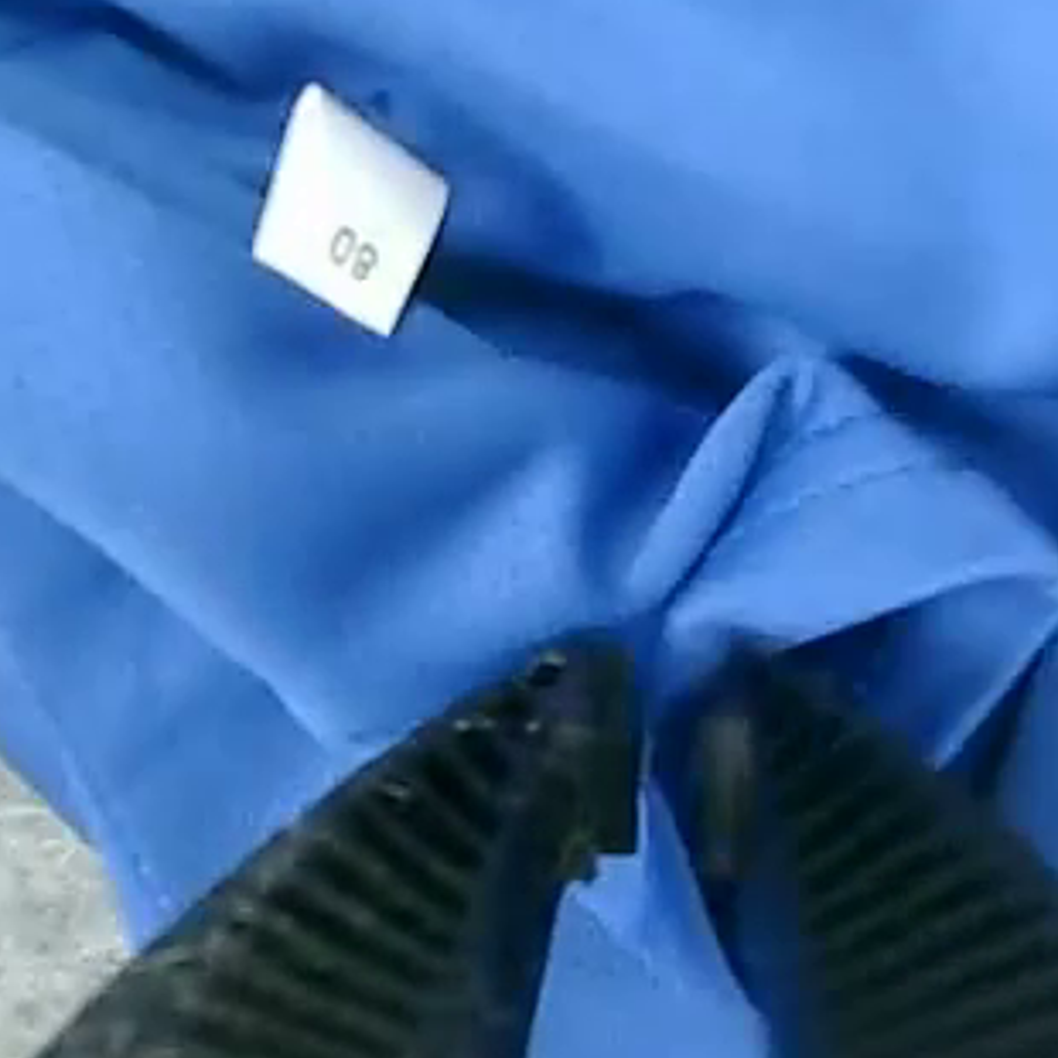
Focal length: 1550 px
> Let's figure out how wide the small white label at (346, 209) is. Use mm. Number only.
13
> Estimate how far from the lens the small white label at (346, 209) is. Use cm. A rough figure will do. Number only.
12
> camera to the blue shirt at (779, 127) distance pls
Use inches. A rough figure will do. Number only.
5
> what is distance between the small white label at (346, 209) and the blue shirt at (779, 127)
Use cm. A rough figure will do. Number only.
3
